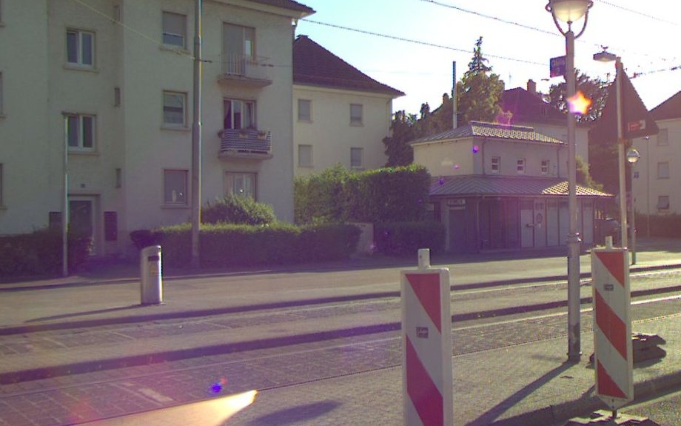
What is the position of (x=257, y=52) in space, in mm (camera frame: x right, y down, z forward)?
(-3354, -6319, 30497)

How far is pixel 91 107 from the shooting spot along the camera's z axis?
89.2ft

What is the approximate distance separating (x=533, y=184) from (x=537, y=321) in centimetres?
2531

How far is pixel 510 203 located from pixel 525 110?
136 ft

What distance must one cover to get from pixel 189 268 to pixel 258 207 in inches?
170

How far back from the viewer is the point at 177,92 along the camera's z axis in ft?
94.3

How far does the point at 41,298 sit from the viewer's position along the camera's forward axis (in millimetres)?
15984

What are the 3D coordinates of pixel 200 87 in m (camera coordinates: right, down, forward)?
(-5.38, -4.71, 29.11)

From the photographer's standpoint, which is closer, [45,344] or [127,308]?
[45,344]

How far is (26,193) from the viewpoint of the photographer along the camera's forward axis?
83.0 feet

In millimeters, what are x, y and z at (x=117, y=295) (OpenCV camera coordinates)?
(-4762, 1690, 16234)

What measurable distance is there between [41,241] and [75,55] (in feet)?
27.1

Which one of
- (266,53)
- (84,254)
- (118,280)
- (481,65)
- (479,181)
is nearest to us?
(118,280)

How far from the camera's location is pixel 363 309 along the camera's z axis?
42.7ft

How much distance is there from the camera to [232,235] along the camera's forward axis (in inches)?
972

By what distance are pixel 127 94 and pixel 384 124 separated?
2676 centimetres

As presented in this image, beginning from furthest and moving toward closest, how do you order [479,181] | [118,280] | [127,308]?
[479,181], [118,280], [127,308]

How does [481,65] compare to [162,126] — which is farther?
[481,65]

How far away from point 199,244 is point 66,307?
35.2 feet

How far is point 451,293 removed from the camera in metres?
15.6

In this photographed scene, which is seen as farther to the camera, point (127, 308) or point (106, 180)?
point (106, 180)

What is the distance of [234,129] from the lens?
29111 millimetres

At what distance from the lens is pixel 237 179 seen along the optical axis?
99.3 feet
